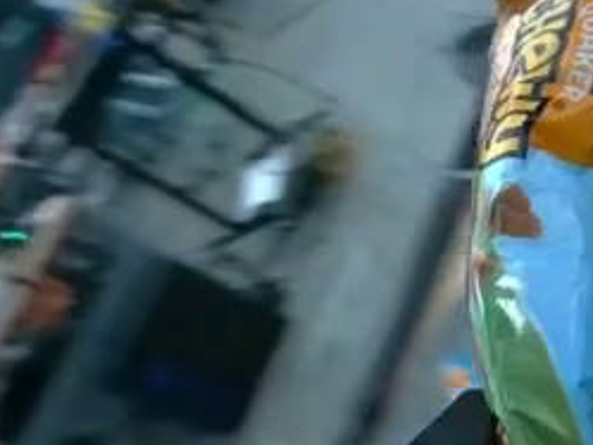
What is the distance between the camera and point 10,220?
9.9 ft.

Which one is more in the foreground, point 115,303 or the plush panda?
Not in this picture.

